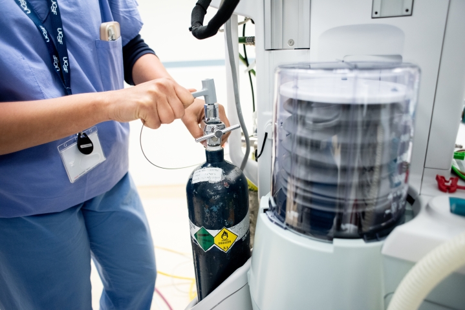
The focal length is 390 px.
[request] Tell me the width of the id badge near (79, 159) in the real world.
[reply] 10.1 cm
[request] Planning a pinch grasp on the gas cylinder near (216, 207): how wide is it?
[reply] 10.8 cm
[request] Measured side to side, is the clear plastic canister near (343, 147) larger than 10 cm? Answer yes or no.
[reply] Yes
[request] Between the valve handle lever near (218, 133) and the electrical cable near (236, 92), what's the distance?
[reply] 12.2 cm
